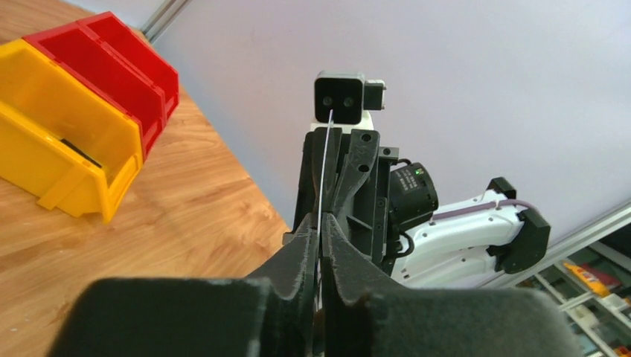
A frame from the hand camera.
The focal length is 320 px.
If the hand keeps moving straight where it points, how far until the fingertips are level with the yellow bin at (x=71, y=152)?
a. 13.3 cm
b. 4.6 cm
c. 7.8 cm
a. 13.3 cm

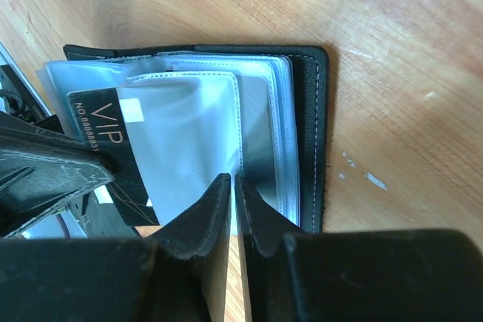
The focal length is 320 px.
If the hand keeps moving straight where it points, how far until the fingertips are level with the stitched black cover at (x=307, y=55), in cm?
1.5 cm

